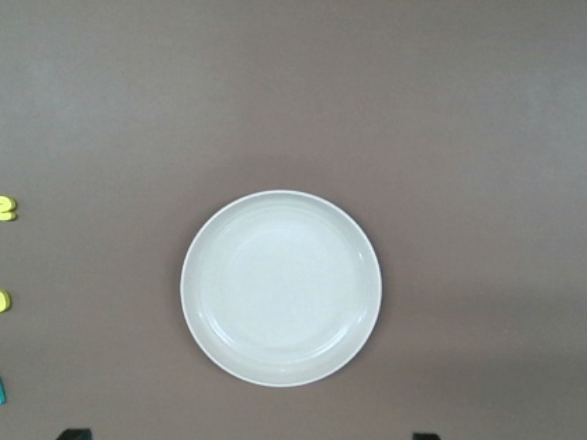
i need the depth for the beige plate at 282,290 It's 551 mm away.
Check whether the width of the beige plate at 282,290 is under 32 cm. Yes.
